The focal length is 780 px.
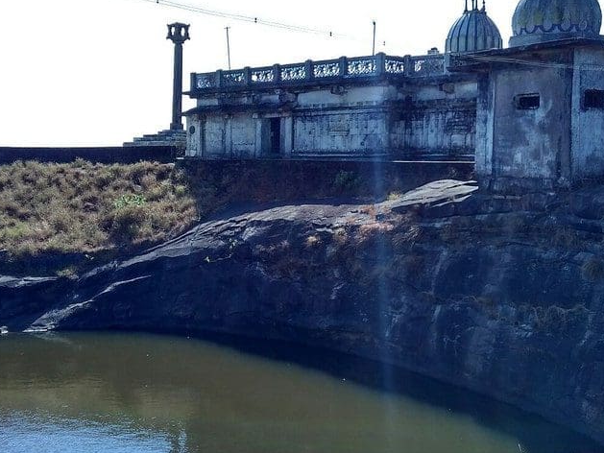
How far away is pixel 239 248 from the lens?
24909 millimetres

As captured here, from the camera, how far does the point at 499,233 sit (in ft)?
62.0

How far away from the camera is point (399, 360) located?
19.8 metres

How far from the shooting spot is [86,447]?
583 inches

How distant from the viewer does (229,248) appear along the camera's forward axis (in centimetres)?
2524

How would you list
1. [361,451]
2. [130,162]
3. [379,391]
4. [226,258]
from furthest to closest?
[130,162]
[226,258]
[379,391]
[361,451]

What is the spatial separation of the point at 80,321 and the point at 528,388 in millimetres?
14926

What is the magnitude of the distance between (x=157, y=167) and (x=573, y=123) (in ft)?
61.7

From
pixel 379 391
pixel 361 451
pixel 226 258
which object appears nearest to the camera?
pixel 361 451

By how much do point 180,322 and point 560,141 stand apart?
43.2ft

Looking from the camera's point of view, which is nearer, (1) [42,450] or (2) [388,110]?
(1) [42,450]

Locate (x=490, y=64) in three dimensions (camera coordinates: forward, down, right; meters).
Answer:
(19.64, -4.10, 4.77)

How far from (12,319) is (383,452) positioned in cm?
1564

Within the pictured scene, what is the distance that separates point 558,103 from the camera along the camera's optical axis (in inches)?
721

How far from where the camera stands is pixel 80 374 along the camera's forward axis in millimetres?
20182

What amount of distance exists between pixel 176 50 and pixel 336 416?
27.5m

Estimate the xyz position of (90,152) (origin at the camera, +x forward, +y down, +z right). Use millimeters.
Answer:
(33755, -3227, -9155)

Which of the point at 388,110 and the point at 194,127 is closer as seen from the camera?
the point at 388,110

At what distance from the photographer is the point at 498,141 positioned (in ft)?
64.7

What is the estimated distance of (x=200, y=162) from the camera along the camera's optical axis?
1241 inches

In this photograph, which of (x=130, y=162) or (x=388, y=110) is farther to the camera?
(x=130, y=162)

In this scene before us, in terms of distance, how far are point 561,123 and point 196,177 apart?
53.6 ft

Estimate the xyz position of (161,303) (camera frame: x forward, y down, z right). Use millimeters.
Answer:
(25497, 2531, -4590)
